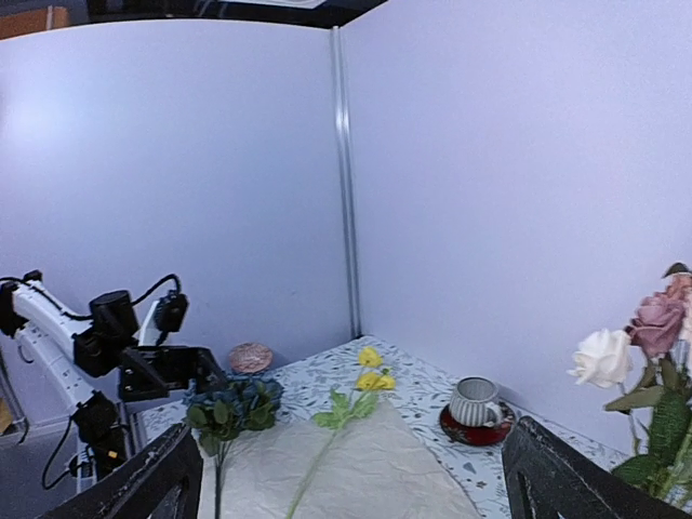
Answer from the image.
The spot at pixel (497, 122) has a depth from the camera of 0.630 m.
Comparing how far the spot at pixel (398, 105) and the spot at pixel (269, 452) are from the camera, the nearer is the spot at pixel (269, 452).
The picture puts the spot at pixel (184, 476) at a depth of 0.084 m.
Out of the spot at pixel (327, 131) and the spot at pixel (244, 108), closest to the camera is the spot at pixel (244, 108).
